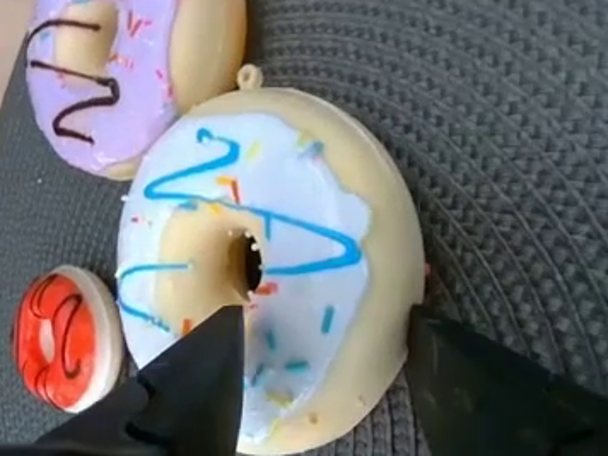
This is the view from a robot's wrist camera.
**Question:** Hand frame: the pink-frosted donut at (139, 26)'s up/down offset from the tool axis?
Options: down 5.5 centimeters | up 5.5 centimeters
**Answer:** up 5.5 centimeters

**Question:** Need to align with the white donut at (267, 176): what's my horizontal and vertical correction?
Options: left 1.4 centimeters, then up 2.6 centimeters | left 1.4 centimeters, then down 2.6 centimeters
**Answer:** left 1.4 centimeters, then up 2.6 centimeters

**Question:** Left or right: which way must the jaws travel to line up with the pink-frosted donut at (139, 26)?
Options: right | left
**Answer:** left

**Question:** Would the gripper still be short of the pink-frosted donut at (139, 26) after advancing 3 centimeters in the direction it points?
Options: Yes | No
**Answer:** Yes

